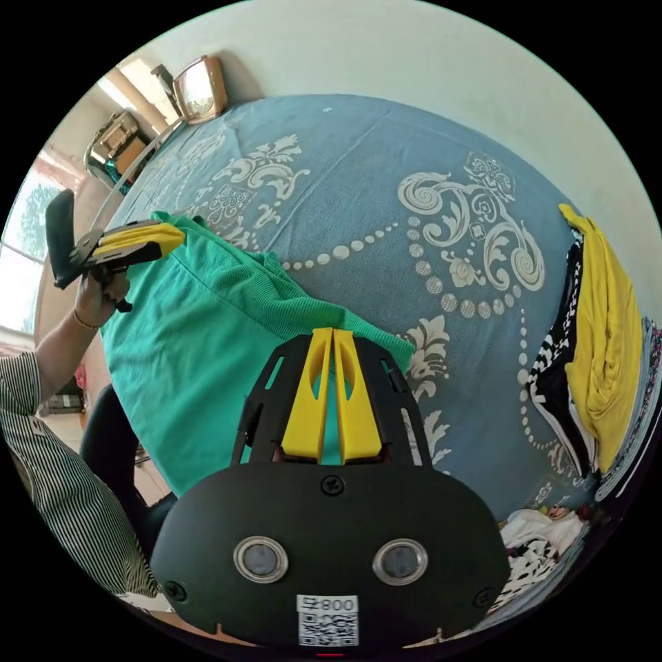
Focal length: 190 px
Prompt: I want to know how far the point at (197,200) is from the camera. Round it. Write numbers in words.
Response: thirty-three centimetres

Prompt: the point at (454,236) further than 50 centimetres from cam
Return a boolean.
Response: false

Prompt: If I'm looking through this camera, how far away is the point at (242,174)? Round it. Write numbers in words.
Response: thirty-one centimetres

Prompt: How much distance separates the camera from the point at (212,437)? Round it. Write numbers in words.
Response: twenty-two centimetres

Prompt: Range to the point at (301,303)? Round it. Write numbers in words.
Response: twenty-one centimetres

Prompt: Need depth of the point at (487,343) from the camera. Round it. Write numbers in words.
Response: twenty centimetres

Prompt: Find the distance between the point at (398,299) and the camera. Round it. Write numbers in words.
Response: twenty-three centimetres

